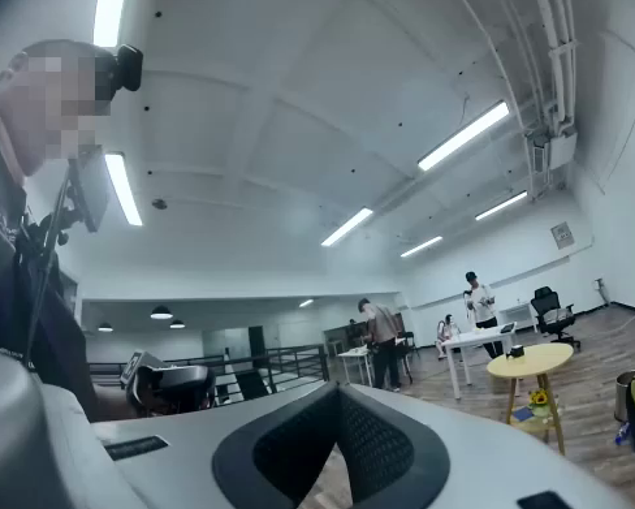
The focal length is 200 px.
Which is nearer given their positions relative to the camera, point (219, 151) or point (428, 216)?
point (219, 151)

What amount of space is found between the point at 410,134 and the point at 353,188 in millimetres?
1585

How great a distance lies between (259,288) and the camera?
4555 mm

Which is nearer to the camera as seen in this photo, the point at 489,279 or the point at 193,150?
the point at 193,150

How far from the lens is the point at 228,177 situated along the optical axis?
355.5cm

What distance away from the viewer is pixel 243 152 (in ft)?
10.279

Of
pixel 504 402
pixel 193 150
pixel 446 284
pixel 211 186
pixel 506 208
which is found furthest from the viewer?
pixel 446 284

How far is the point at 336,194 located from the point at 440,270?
4.741 meters

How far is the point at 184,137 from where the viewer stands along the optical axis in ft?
8.679

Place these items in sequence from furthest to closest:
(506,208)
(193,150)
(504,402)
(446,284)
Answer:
1. (446,284)
2. (506,208)
3. (193,150)
4. (504,402)

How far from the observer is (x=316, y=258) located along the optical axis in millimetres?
5697

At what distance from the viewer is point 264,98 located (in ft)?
7.740

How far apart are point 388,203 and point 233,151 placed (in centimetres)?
332.5

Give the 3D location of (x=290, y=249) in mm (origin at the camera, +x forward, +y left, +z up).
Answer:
(5351, 722, 145)

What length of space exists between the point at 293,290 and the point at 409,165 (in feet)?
12.827

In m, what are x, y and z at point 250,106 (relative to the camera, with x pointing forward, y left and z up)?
(2.428, 0.963, 2.086)

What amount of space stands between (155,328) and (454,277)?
11.988 m

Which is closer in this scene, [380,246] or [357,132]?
[357,132]

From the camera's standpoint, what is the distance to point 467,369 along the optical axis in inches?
93.37

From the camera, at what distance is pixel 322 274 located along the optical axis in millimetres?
5599

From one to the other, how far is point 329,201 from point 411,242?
11.308 ft

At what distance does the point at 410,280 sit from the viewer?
23.889 ft

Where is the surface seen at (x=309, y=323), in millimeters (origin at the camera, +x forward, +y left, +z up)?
(9160, 443, -3310)
